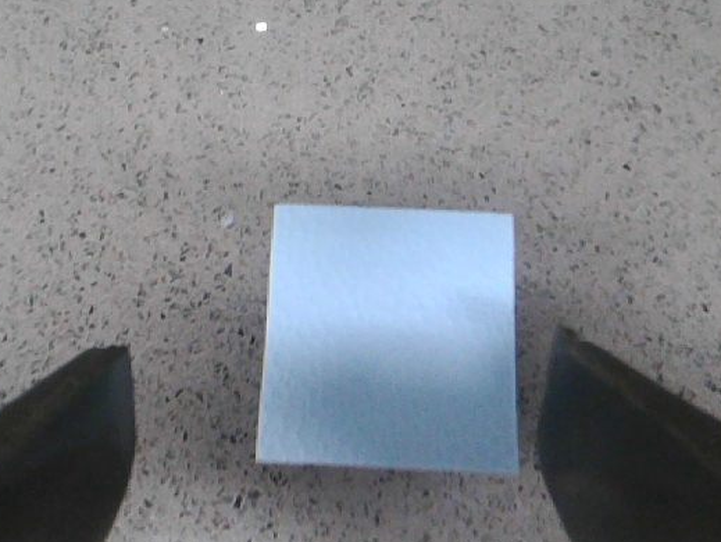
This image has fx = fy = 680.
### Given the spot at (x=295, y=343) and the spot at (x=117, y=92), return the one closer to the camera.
The spot at (x=295, y=343)

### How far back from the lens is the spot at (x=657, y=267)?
Approx. 0.230 meters

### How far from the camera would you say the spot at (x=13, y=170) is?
Approx. 0.232 meters

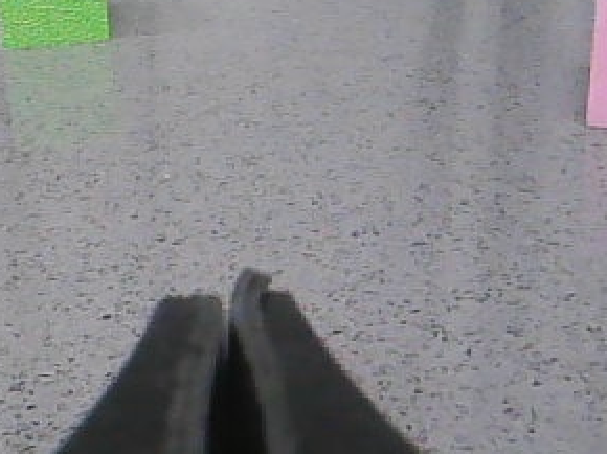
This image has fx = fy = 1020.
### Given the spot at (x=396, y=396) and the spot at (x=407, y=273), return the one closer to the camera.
The spot at (x=396, y=396)

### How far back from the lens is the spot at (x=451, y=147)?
Approx. 0.407 meters

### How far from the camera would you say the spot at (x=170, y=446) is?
Approx. 0.084 meters

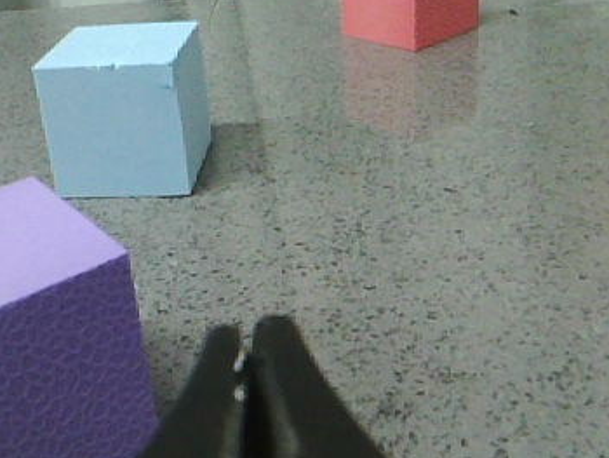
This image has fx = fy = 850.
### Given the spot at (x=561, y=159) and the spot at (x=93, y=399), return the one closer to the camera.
The spot at (x=93, y=399)

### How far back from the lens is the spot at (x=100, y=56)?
Approx. 0.348 meters

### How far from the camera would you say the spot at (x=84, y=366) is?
Approx. 0.209 meters

